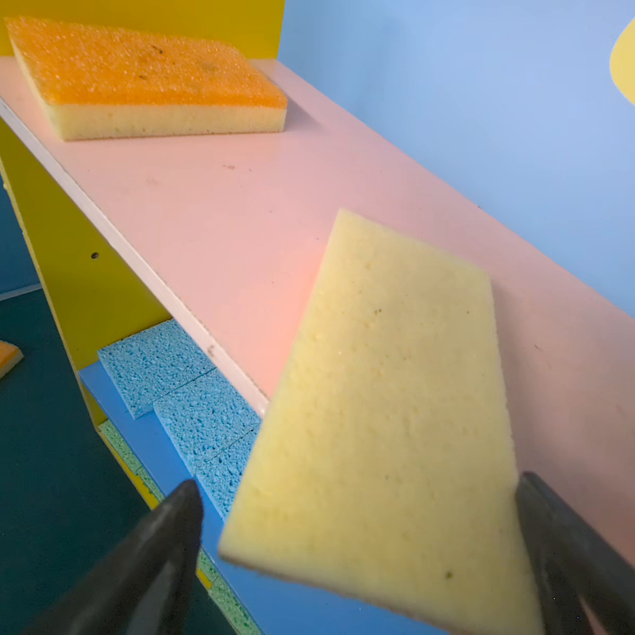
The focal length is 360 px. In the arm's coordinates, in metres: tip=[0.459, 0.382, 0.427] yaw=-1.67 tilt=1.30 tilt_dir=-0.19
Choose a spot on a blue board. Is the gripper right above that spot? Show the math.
Blue board: pixel (290, 609)
Spot straight below the gripper: (347, 495)
Error right in the picture: about 0.035 m (as if seen from straight overhead; perspective puts the point's pixel left of the landing spot)
Error up in the picture: about 0.011 m (as if seen from straight overhead; perspective puts the point's pixel below the landing spot)
Picture right, in the arm's axes = (cos(yaw), sin(yaw)) = (cos(-1.67), sin(-1.67)) = (-0.099, -0.995)
Picture up, in the arm's axes = (-sin(yaw), cos(yaw)) = (0.995, -0.099)
Move = error right * picture right + error up * picture up = 0.035 * (-0.099, -0.995) + 0.011 * (0.995, -0.099) = (0.007, -0.036) m
Target = tip + move = (0.459, 0.382) + (0.007, -0.036) = (0.466, 0.346) m
Distance to move = sqrt(0.007^2 + (-0.036)^2) = 0.037 m
Lined up (within 0.02 m)? 0.037 >= 0.02, so no
